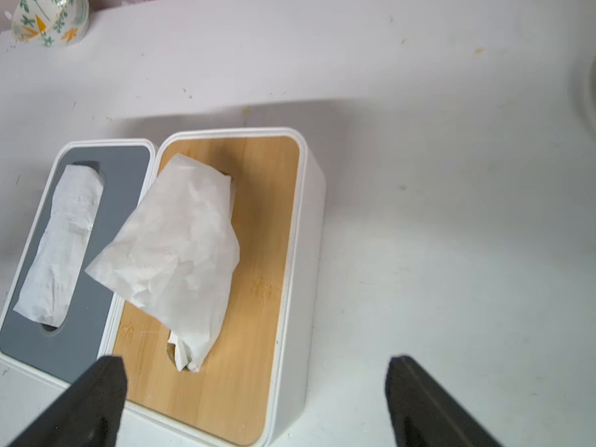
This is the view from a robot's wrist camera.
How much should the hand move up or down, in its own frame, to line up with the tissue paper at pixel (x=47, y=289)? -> Go 9.6 centimetres down.
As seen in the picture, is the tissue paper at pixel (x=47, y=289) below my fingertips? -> No.
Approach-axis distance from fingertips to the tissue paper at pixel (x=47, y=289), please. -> 13.3 centimetres from the fingertips.
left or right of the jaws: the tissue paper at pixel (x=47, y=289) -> Left, as far as I can tell.
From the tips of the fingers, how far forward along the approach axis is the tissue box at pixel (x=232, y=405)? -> 5.0 centimetres along the approach axis.
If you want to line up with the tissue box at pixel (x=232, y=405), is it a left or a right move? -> Pretty sure it's left.
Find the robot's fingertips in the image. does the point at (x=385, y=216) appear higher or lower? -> In the image, the point at (x=385, y=216) appears higher than the robot's fingertips.
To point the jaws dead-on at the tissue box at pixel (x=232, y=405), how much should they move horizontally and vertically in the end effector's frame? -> The gripper should go 1.1 centimetres left and 9.5 centimetres down.
